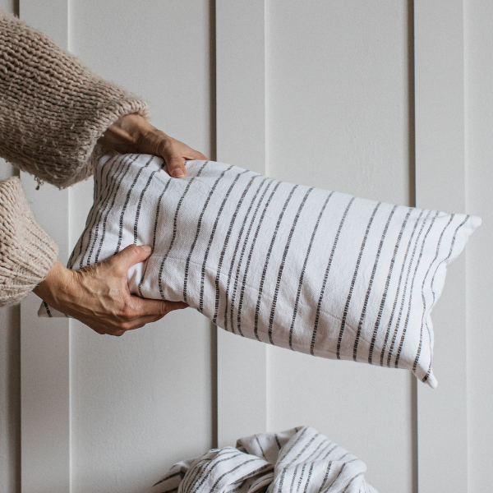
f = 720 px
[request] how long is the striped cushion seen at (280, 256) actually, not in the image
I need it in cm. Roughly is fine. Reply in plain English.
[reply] I'd say 43 centimetres.
